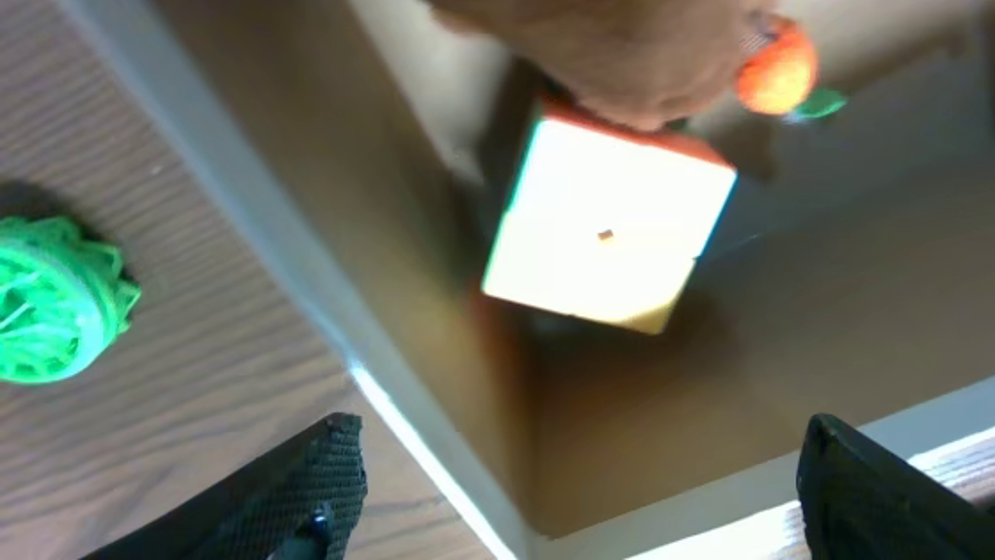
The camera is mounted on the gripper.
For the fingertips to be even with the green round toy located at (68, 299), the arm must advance 7.7 centimetres.
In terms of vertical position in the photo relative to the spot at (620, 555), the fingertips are further up.
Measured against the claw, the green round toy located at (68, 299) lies left.
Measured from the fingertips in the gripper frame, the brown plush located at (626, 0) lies 1.0 centimetres to the right, 6.6 centimetres up and 3.7 centimetres forward.
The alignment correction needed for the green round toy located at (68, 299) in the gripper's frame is 15.3 centimetres to the left and 2.1 centimetres down.
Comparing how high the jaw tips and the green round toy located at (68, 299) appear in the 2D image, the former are lower.
